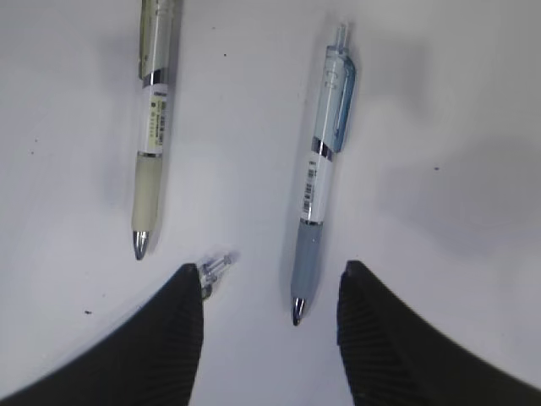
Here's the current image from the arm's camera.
**what's the forward distance to the blue pen near x=319, y=173 from the fingertips along the approach axis**
8.3 centimetres.

**I'm aiming for the blue pen near x=319, y=173: left or right from here?**
Right.

